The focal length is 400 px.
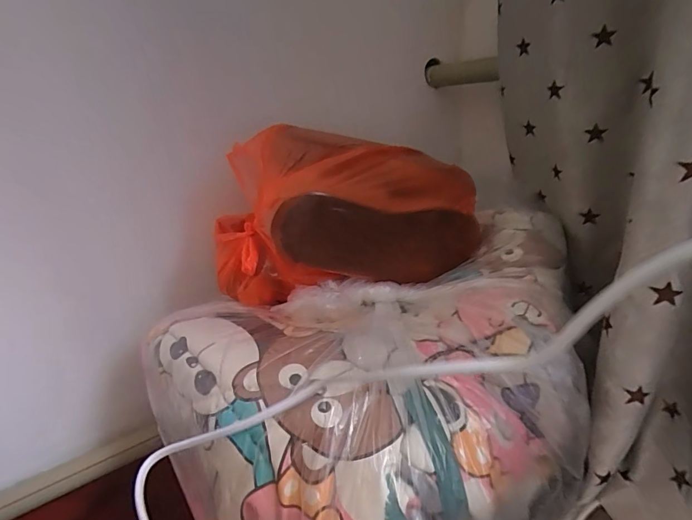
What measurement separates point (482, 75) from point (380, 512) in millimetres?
643

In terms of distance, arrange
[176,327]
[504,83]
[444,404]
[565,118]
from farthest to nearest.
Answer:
[504,83] → [565,118] → [176,327] → [444,404]

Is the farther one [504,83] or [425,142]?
[425,142]

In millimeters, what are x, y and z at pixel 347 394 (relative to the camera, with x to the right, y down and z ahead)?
(1, 100, 300)

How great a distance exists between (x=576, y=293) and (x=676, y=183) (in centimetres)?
24.8

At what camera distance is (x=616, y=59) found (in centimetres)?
39.5

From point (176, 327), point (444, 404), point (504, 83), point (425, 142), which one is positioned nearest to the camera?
point (444, 404)

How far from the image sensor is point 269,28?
0.889 feet

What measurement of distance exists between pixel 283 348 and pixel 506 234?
0.290 meters

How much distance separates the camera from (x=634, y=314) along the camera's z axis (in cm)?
31.0

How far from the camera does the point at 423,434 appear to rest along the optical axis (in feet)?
0.936

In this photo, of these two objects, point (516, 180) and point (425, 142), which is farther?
point (425, 142)

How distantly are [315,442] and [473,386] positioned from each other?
13.4 centimetres

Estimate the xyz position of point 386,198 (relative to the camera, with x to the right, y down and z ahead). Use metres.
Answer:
(0.039, -0.059, 0.388)

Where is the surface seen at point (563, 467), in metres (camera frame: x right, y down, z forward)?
(0.188, 0.179, 0.347)

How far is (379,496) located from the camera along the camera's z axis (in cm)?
25.8

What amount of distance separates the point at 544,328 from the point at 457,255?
0.122 m

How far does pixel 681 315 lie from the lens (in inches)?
15.93

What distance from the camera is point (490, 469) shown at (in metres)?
0.292

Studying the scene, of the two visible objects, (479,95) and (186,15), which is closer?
(186,15)

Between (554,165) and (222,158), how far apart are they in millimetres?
435

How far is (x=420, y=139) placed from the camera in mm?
689

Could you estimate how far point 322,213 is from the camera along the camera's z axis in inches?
13.76
